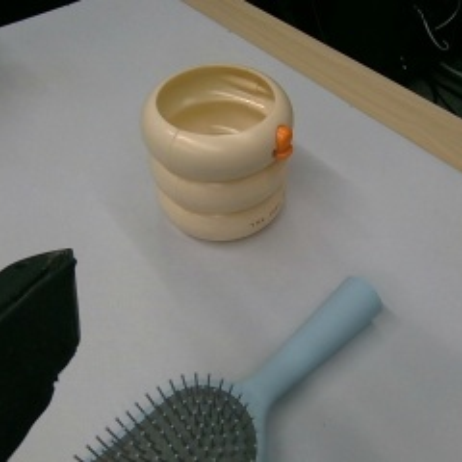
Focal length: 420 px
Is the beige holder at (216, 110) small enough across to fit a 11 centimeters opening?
yes

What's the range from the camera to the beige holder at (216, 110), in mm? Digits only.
315

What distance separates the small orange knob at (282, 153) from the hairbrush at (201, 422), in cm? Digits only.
16.7

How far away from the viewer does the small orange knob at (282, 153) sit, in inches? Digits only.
10.6

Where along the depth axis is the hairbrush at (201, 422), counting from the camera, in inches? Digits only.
8.9

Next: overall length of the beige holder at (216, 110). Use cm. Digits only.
12.5

